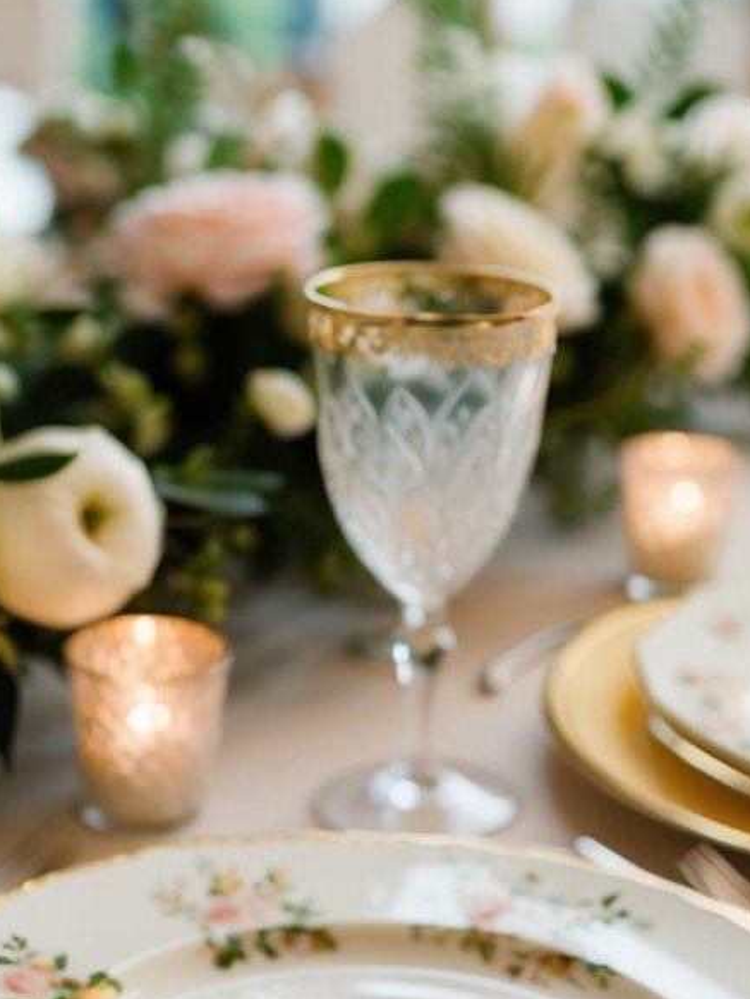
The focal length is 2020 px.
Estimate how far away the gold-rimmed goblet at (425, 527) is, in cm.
93.7
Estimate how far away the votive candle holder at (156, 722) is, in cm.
92.4
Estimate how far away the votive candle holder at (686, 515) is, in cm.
126.0
